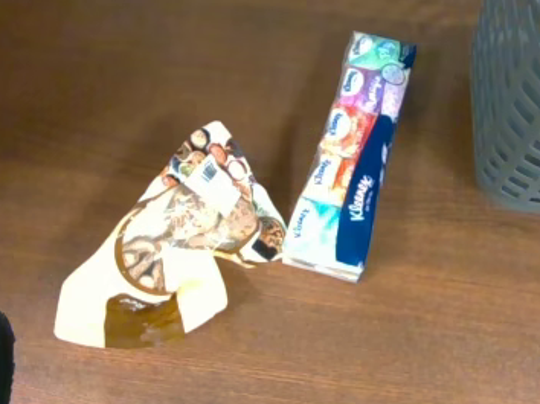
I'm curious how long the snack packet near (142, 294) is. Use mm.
193 mm end to end.
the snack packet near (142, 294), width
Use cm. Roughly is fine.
Approximately 12 cm.
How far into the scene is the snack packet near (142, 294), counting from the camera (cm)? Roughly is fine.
Looks like 42 cm.
